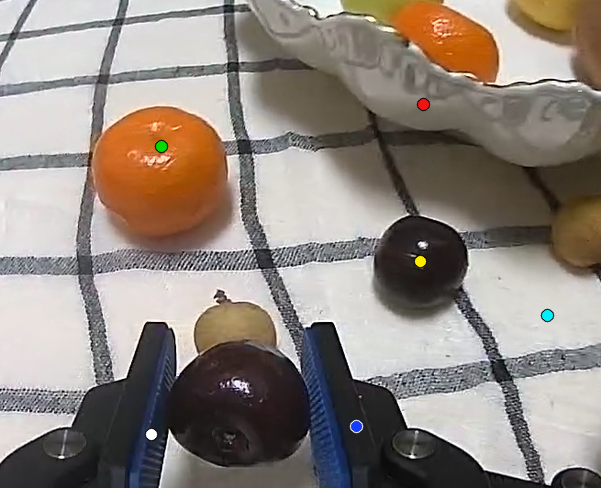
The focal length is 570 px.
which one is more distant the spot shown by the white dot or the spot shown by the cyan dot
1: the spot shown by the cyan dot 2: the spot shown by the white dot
1
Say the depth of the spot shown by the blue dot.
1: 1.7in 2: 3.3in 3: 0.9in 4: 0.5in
2
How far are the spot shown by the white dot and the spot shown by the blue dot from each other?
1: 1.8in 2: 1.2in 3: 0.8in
2
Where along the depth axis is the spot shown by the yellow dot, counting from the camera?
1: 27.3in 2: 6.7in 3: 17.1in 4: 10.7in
2
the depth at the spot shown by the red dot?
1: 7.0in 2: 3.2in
1
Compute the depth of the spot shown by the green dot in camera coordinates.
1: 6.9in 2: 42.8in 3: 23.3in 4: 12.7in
1
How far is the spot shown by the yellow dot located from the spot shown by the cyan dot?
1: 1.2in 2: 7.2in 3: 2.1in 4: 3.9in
3
